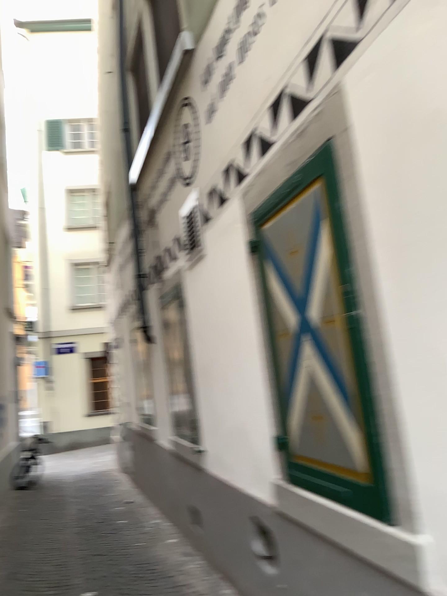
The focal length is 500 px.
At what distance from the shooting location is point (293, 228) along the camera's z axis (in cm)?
244

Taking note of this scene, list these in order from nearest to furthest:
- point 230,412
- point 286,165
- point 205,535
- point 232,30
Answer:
1. point 286,165
2. point 232,30
3. point 230,412
4. point 205,535

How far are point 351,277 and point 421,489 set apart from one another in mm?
806

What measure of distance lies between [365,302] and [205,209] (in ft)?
7.15

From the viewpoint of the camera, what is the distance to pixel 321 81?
2062 millimetres

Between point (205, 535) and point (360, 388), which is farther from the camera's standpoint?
point (205, 535)

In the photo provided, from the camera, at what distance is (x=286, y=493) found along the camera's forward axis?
2684 mm

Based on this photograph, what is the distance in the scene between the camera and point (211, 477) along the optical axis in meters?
4.16

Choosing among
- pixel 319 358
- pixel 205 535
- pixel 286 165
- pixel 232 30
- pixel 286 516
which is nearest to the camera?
pixel 319 358

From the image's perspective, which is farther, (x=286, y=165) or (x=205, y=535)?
(x=205, y=535)

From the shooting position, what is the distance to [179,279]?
4816 mm

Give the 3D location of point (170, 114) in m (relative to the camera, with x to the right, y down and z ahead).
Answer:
(-0.50, -1.69, 4.61)

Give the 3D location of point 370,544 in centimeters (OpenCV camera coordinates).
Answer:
(57, 97, 195)

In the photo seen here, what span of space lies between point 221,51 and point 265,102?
2.86 ft

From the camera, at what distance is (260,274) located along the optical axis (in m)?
2.87

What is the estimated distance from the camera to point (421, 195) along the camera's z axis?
61.4 inches

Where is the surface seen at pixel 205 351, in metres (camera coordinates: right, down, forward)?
(-0.16, 0.46, 4.15)

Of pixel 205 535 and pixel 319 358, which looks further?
pixel 205 535

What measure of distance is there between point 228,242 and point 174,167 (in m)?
1.62

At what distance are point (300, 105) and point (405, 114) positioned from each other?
79cm

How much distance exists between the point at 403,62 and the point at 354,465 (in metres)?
1.51

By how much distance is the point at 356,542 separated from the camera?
6.71 ft

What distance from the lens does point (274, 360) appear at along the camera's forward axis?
2838 mm
